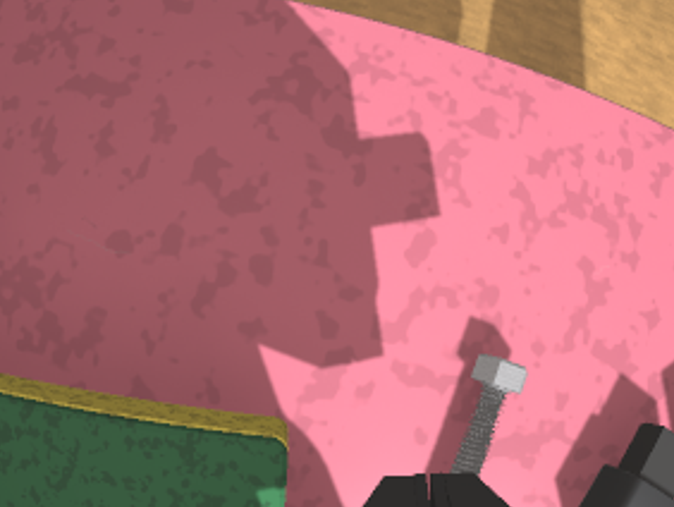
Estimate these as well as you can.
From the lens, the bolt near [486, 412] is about 117 mm away.
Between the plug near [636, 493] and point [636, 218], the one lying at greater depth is point [636, 218].
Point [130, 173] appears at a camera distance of 127 mm.
